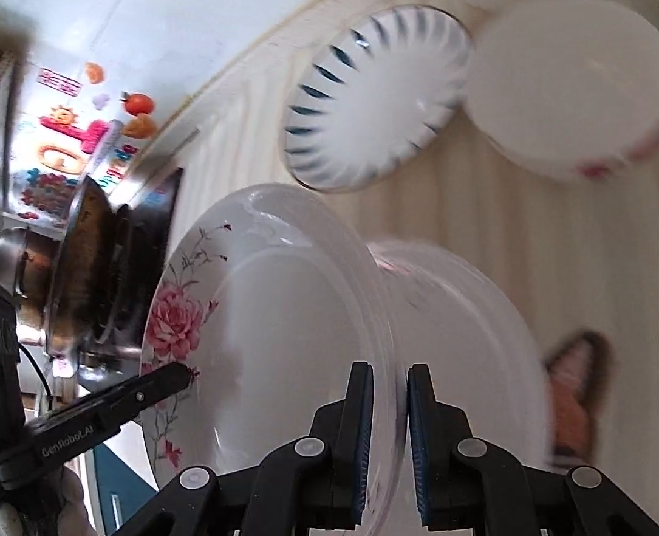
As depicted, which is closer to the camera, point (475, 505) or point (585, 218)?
point (475, 505)

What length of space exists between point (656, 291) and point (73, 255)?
23.60 inches

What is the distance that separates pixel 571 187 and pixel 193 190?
1.561ft

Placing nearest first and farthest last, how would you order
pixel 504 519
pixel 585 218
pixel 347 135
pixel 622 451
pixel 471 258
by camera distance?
pixel 504 519 → pixel 622 451 → pixel 585 218 → pixel 471 258 → pixel 347 135

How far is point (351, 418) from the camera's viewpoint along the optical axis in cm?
9.1

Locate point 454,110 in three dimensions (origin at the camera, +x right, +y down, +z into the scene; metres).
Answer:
(0.081, -0.107, 0.227)

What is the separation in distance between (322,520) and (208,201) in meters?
0.448

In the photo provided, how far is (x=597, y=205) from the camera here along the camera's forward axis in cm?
15.8

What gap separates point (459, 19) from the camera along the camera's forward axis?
0.252m

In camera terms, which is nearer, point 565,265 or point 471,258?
point 565,265

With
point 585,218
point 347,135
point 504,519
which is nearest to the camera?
point 504,519

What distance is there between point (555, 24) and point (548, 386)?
199 millimetres

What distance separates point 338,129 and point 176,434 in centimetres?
27.1

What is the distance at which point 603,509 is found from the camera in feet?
0.150

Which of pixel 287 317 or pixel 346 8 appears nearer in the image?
pixel 287 317

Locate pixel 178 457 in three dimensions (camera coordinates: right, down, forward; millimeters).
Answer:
(-100, 117, 201)

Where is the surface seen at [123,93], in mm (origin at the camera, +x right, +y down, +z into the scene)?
(-337, -271, 483)

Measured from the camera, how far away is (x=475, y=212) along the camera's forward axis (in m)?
0.209

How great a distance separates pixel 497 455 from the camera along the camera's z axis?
68 mm

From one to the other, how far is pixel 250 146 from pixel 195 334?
0.884 feet

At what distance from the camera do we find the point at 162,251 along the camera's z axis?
54.4 cm

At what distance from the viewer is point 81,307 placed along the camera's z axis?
0.462 metres

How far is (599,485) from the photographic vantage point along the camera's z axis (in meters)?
0.052
